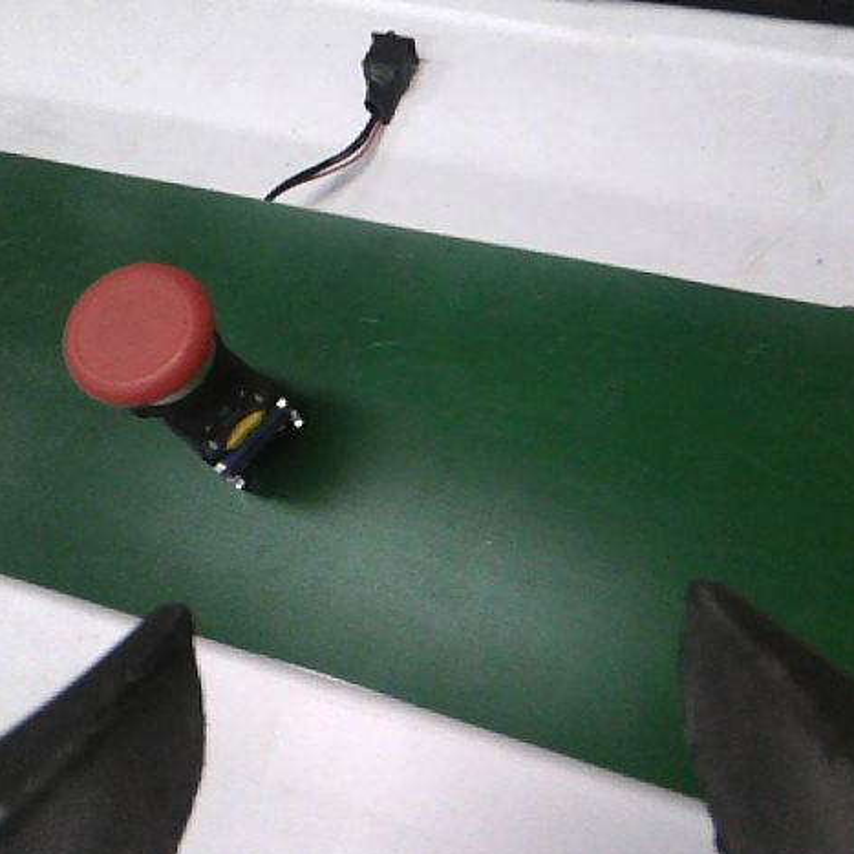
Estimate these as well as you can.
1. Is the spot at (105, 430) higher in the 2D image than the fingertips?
yes
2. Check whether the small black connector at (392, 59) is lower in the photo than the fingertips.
no
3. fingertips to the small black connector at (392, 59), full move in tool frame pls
0.9 inches to the left, 3.1 inches up, 13.3 inches forward
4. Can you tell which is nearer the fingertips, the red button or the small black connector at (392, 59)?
the red button
